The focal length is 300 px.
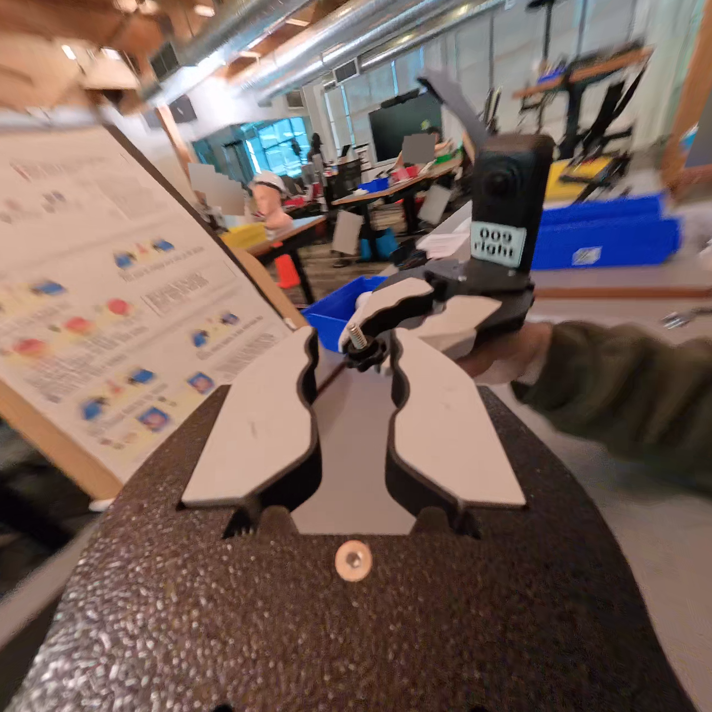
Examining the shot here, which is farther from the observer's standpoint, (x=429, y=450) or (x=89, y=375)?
(x=89, y=375)

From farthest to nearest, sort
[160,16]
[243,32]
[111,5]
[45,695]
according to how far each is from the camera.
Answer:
[160,16] > [111,5] > [243,32] > [45,695]

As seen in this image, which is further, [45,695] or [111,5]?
[111,5]

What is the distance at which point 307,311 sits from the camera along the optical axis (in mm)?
675

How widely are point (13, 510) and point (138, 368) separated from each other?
0.489m

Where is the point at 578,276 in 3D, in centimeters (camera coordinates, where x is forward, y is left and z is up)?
(67.3, -50.2, 18.0)

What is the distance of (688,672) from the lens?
0.206 meters

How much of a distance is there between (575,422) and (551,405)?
25 mm

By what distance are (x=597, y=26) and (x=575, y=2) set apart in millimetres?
481

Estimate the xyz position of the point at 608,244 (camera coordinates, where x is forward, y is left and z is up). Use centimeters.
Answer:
(64.9, -54.8, 24.3)

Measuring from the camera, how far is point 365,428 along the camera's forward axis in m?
0.474

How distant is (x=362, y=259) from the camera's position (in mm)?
3781

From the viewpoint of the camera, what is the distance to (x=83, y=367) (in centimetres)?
31.1

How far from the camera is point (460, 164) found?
4.120 meters

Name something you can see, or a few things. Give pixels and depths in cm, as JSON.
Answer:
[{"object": "large blue bin", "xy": [601, 239], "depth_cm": 64.8}, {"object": "knob", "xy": [366, 352], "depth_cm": 14.9}]

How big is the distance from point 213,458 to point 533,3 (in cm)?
450.7

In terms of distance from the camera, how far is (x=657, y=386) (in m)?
0.248

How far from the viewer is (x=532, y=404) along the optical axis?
279mm
